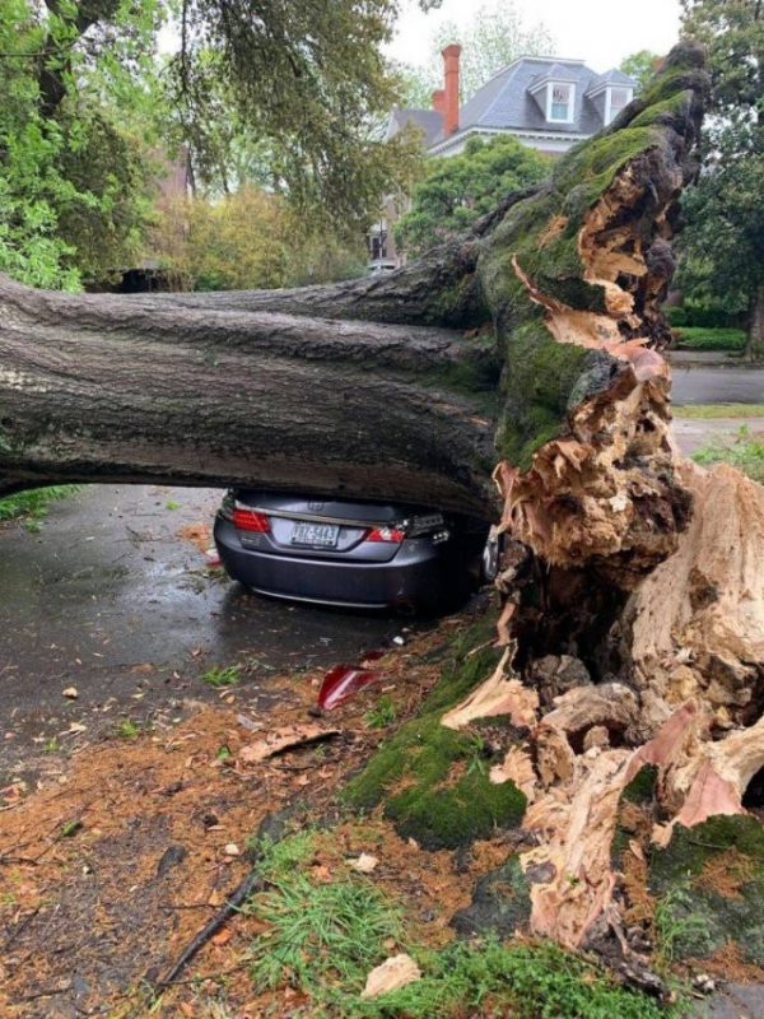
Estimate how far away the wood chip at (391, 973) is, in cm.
196.4
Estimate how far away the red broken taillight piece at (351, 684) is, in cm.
400.0
